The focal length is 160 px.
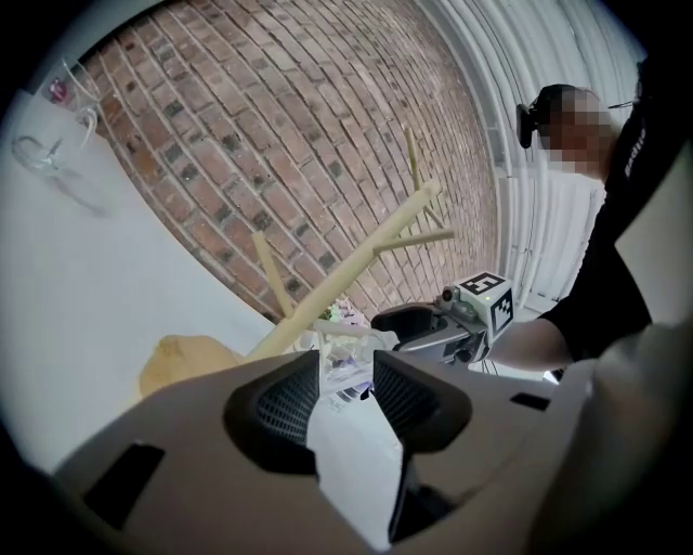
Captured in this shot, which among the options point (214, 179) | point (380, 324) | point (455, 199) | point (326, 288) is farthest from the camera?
point (455, 199)

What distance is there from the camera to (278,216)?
0.369 meters

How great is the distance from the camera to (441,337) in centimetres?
16.7

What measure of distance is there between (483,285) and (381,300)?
1.516 feet

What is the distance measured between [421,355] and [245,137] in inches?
20.54

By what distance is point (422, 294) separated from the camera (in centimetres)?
79.6

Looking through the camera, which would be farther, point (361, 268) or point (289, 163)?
point (289, 163)

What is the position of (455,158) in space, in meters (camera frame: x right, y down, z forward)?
(0.572, -0.605, 0.656)

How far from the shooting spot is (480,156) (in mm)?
811

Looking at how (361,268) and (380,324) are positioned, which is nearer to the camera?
(361,268)

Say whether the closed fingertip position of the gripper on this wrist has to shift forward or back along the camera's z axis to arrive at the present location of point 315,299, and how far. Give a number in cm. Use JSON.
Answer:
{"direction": "forward", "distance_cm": 2.5}

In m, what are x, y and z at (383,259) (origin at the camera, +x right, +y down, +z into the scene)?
(0.138, -0.054, 0.582)

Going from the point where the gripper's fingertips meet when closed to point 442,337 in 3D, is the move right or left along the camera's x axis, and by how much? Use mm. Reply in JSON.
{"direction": "right", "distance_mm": 104}

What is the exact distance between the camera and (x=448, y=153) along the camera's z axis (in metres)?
0.620

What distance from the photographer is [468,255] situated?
1000 mm

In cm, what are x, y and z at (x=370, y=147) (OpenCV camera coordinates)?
(7.7, -39.0, 42.9)

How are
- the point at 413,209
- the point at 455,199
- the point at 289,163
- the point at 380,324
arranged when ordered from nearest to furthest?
1. the point at 413,209
2. the point at 380,324
3. the point at 289,163
4. the point at 455,199

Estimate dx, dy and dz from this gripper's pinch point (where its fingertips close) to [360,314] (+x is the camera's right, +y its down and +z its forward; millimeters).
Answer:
(33, 64, 355)

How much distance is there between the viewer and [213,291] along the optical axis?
27.7 centimetres

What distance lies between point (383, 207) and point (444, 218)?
42.2 cm

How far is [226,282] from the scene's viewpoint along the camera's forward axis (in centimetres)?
34.6

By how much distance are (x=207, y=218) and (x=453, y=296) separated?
0.495 m

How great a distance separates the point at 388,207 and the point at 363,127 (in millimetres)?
269

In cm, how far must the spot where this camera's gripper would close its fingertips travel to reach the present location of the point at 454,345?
13.9

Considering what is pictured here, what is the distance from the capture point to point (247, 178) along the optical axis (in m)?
0.307

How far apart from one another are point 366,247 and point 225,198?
35.4 centimetres

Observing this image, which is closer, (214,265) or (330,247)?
(214,265)
